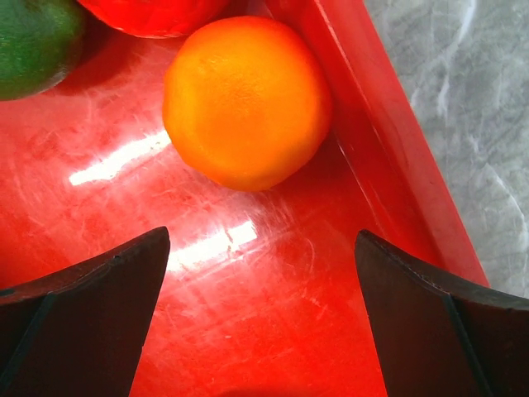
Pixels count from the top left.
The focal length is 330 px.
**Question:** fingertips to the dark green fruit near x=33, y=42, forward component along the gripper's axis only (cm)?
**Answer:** 4.8 cm

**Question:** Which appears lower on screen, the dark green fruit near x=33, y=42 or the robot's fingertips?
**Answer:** The robot's fingertips

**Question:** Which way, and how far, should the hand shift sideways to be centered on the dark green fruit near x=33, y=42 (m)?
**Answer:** Left: 0.091 m

